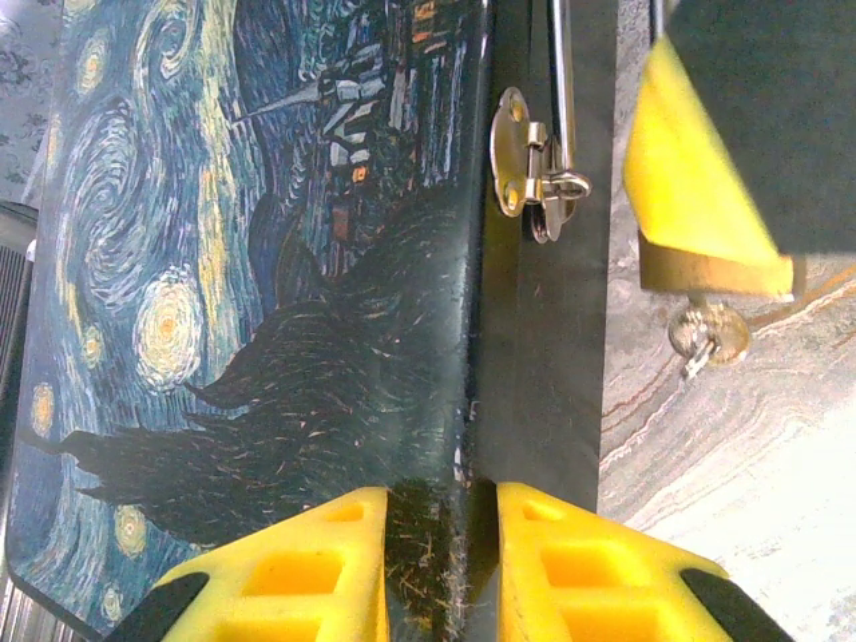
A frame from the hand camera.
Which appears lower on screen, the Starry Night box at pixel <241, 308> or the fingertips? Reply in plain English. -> The fingertips are lower in the picture.
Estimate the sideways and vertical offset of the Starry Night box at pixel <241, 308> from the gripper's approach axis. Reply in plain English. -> To center the Starry Night box at pixel <241, 308> on the tool axis, the gripper moves 1.8 inches to the left and 0.9 inches up.
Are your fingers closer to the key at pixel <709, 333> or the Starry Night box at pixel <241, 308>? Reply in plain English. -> Comparing distances from the fingertips to the key at pixel <709, 333> and to the Starry Night box at pixel <241, 308>, the shorter one belongs to the Starry Night box.
